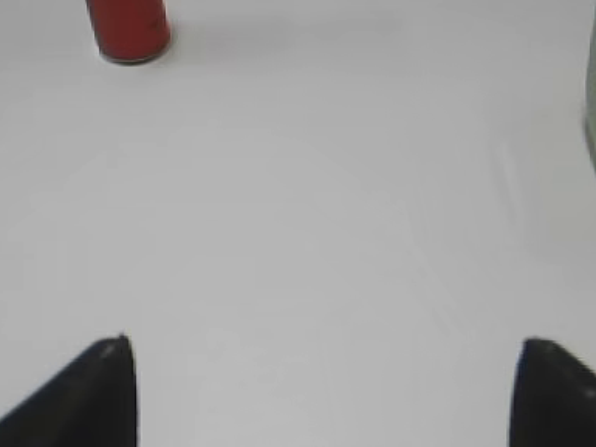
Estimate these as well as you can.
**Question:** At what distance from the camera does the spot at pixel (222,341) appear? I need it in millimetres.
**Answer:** 401 millimetres

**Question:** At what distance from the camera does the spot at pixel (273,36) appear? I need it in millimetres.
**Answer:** 587 millimetres

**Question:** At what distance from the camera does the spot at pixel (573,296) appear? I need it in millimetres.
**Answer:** 413 millimetres

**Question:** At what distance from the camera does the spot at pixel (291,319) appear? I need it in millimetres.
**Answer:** 408 millimetres

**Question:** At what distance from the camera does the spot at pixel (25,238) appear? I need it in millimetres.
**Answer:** 453 millimetres

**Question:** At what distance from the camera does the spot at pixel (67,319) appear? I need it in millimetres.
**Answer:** 413 millimetres

